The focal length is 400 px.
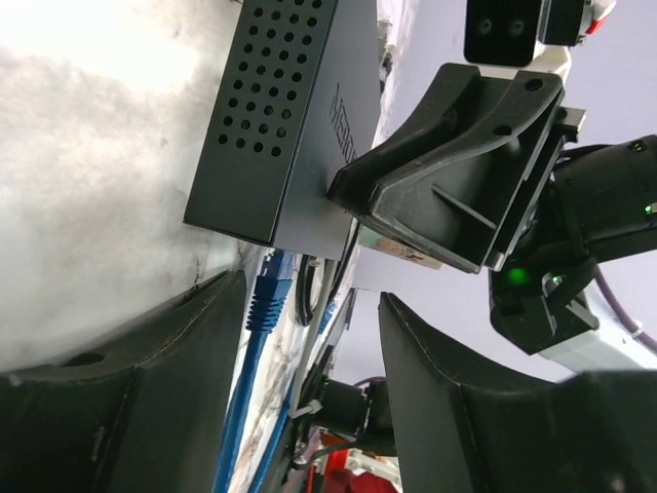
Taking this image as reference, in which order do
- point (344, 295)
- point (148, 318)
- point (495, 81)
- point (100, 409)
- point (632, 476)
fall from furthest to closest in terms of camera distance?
point (344, 295)
point (495, 81)
point (148, 318)
point (100, 409)
point (632, 476)

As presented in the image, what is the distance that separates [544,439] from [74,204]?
0.08 metres

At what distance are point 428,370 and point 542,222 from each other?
234 mm

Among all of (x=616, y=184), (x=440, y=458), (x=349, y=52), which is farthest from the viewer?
(x=616, y=184)

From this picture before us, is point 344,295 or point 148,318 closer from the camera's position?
point 148,318

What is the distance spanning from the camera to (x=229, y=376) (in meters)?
0.13

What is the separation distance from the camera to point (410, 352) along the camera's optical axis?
0.10m

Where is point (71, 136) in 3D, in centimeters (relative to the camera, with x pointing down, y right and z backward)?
(-1.9, -4.2, -6.5)

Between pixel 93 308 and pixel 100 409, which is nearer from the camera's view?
pixel 100 409

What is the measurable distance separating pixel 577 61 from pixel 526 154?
587 mm

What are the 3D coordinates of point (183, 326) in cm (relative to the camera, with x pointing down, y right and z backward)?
(1.7, -3.4, -9.3)

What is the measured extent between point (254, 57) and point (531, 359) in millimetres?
807

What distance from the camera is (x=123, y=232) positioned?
0.275ft

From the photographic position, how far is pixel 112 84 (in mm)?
70

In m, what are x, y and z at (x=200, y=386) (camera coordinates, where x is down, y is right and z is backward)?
(0.033, -0.032, -0.097)

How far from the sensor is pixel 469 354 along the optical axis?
0.09 metres

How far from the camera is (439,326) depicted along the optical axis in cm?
78.0

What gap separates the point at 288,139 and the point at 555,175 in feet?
0.71

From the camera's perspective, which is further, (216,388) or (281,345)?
(281,345)

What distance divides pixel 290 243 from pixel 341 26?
0.06m

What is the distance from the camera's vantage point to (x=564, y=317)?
0.964 ft

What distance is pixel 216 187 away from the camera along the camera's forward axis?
0.344 ft

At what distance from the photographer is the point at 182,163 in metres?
0.10
